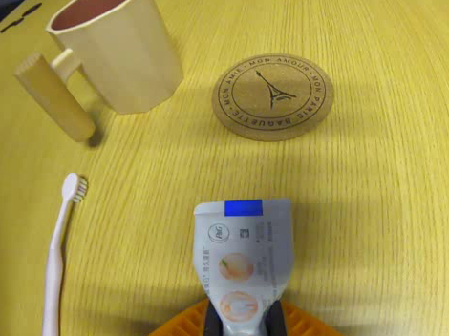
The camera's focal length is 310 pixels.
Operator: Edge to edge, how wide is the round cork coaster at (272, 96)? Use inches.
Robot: 3.7 in.
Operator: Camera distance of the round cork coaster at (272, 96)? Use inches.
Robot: 9.0 in.
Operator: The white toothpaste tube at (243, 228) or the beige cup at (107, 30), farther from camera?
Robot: The beige cup.
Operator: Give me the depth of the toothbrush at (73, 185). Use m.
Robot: 0.214 m.
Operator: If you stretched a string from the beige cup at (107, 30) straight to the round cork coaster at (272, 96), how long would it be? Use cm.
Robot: 13.5 cm.
